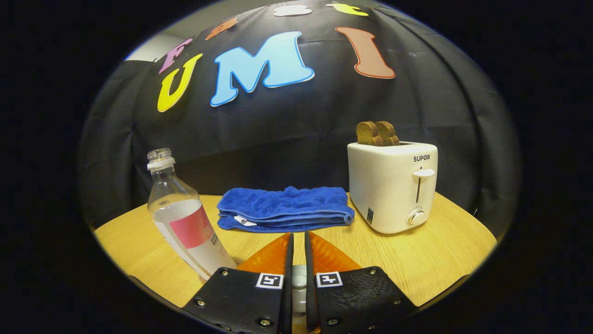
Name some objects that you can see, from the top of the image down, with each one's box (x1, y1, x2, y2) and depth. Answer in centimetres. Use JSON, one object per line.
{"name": "brown bread slice", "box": [356, 121, 383, 146], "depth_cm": 25.7}
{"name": "brown bread slice", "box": [375, 121, 400, 146], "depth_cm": 23.9}
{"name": "white toaster", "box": [347, 141, 438, 233], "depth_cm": 17.5}
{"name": "blue towel", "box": [217, 186, 354, 233], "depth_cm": 29.3}

